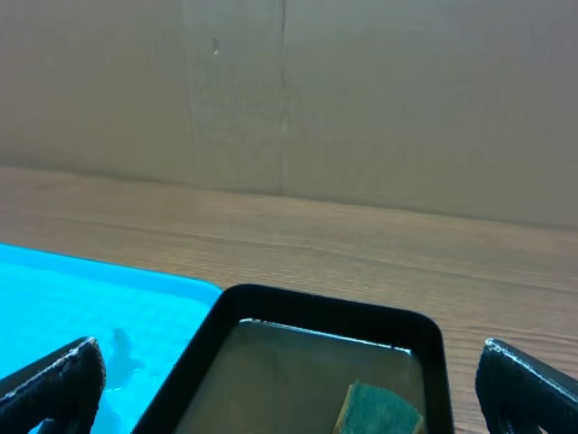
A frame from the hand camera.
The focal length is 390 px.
Q1. Find the sponge and give the pixel.
A1. (379, 409)

Q2. Now find how far pixel (288, 23) is from pixel (555, 350). (Unit: meters) A rough figure will do.
A2. ~0.49 m

Q3. Are the camera and pixel (255, 276) more than 0.57 m apart?
A3. No

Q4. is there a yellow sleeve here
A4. No

